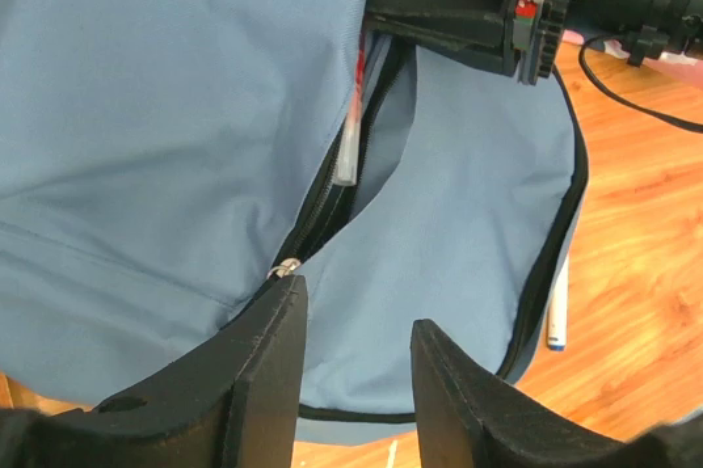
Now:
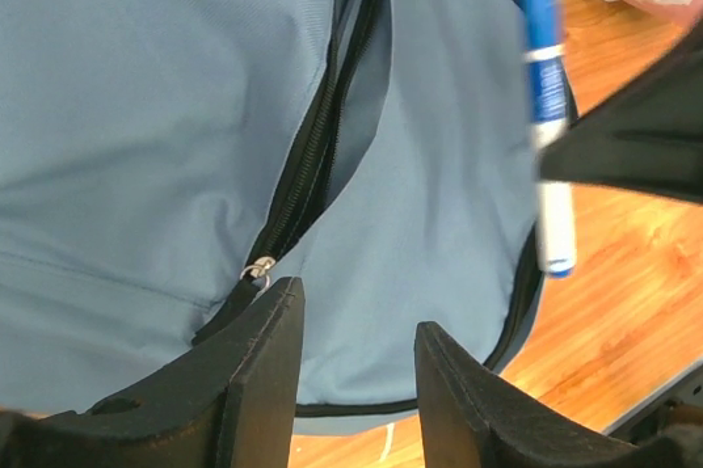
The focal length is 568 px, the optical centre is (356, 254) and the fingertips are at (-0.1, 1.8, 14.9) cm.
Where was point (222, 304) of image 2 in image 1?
[246, 303]
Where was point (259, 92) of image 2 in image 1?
[294, 108]
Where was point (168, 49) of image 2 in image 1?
[216, 64]
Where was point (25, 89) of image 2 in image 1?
[88, 93]
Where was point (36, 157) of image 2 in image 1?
[92, 154]
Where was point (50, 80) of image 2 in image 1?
[111, 86]
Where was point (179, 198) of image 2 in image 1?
[215, 200]
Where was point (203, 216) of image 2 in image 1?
[237, 218]
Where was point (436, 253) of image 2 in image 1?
[447, 273]
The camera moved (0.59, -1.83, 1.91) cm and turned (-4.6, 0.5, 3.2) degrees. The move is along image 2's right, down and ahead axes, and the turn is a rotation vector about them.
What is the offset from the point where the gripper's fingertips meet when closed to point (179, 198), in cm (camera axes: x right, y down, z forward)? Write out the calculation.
In image 1: (215, 200)
Lens distortion: small
Without the rotation = (215, 200) rotated by (4.6, -0.5, -3.2) degrees = (204, 162)
Shift in y = 162 - 198 = -36 px
Pixels from centre = 162 - 254 = -92 px
Depth = (focal length · move down - pixels from centre · move ahead) / shift = (568 · (-1.83) - (-92) · 1.91) / (-36) = (-1039.44 - (-175.72)) / (-36) = -863.72 / (-36) = 24.0 cm
Right of the camera = (x - centre x) · depth / focal length = (179 - 356) · 24.0 / 568 = -7.5 cm
Down from the camera = (y - centre y) · depth / focal length = (198 - 254) · 24.0 / 568 = -2.4 cm
Offset = (right, down, depth) - fingertips = (-7.5, -2.4, 24.0) - (-0.1, 1.8, 14.9) = (-7.4, -4.2, 9.1) cm
Would closing now pinch that exact spot? no
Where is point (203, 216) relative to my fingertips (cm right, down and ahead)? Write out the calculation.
In image 1: (237, 218)
Lens distortion: small
Without the rotation = (237, 218) rotated by (4.6, -0.5, -3.2) degrees = (228, 179)
Shift in y = 179 - 216 = -37 px
Pixels from centre = 179 - 254 = -75 px
Depth = (focal length · move down - pixels from centre · move ahead) / shift = (568 · (-1.83) - (-75) · 1.91) / (-37) = (-1039.44 - (-143.25)) / (-37) = -896.19 / (-37) = 24.2 cm
Right of the camera = (x - centre x) · depth / focal length = (203 - 356) · 24.2 / 568 = -6.5 cm
Down from the camera = (y - centre y) · depth / focal length = (216 - 254) · 24.2 / 568 = -1.6 cm
Offset = (right, down, depth) - fingertips = (-6.5, -1.6, 24.2) - (-0.1, 1.8, 14.9) = (-6.4, -3.4, 9.3) cm
Would closing now pinch that exact spot? no
